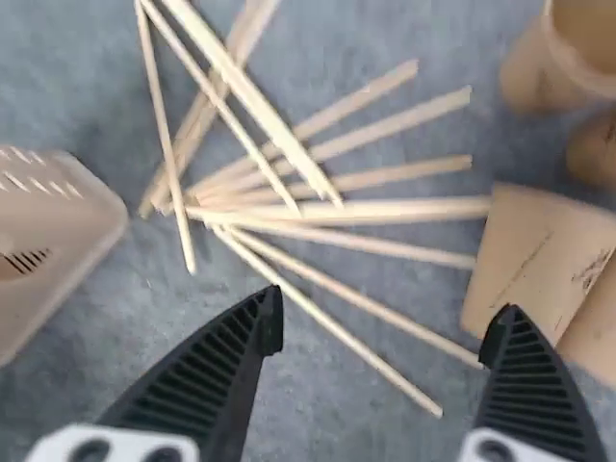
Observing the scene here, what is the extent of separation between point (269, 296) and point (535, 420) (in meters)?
0.070

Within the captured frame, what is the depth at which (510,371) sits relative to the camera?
3.80 inches

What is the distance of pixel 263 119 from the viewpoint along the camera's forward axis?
0.283 m

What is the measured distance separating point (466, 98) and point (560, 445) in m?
0.248

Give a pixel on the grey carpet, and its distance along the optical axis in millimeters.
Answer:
[87, 87], 288 millimeters

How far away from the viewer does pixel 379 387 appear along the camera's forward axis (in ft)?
0.934

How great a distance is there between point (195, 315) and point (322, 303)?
3.27 inches

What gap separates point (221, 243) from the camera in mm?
285

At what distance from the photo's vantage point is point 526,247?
8.94 inches

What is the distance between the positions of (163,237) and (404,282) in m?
0.160

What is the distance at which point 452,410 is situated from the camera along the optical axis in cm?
28.4

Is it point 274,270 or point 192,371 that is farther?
point 274,270

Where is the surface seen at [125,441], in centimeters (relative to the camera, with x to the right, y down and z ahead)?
(-3.0, 3.6, 7.4)

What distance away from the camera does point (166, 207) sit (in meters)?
0.285

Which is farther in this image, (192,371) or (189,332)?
(189,332)

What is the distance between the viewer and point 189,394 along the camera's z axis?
9.1 cm

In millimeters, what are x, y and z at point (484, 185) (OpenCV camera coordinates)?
(117, -27, 285)
